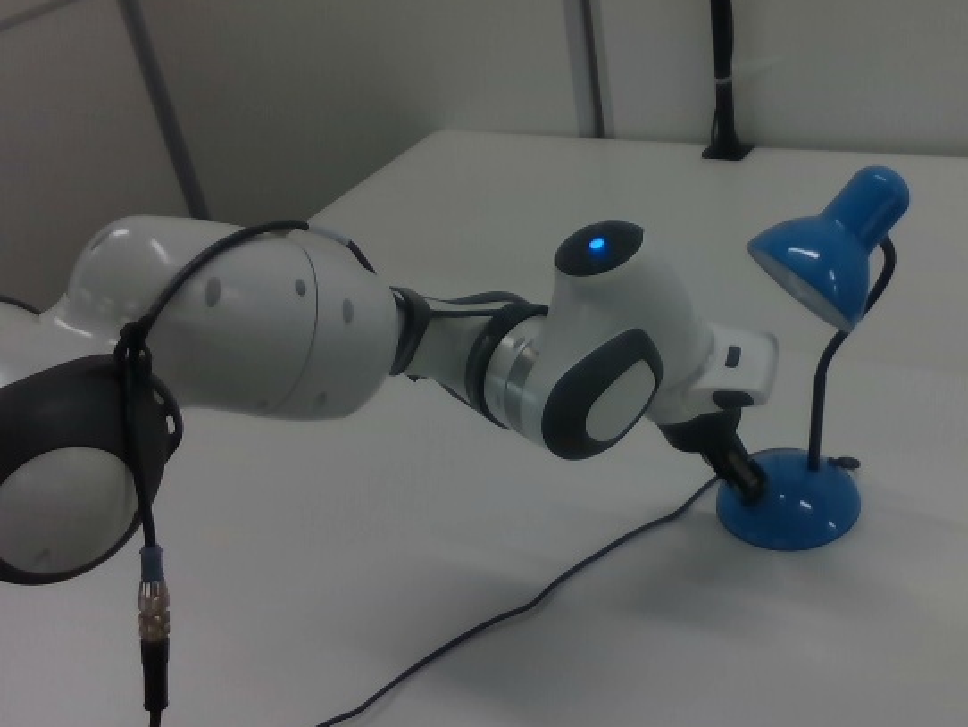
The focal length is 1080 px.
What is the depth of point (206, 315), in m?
0.575
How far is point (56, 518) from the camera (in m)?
0.497
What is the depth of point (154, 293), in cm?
56.1
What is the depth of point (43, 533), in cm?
49.7
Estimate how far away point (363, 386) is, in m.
0.649
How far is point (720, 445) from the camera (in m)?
0.934
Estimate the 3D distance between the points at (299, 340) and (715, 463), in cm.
46.9
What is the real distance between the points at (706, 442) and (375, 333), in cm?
37.5
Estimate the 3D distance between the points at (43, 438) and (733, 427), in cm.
58.0
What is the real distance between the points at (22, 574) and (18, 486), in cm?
5.1
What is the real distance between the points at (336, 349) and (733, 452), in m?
0.435
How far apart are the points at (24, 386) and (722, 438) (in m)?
0.573
